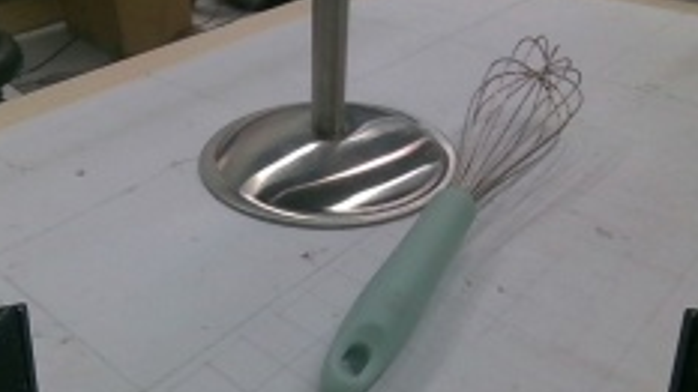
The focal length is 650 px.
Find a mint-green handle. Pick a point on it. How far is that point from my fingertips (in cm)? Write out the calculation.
Where the fingertips would meet: pixel (340, 339), depth ≈ 11.4 cm
Mint-green handle: pixel (399, 297), depth ≈ 25.5 cm
Ahead = object depth − fingertip depth = 25.5 − 11.4 = 14.1 cm
Right of the fingertips ≈ 3.5 cm
Down from the fingertips ≈ -0.7 cm
Total distance = √(ahead² + right² + down²) = √(14.1² + 3.5² + (-0.7)²) = 14.5 cm
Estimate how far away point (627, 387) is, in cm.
24.2
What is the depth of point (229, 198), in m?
0.345
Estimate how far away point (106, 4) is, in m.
2.007
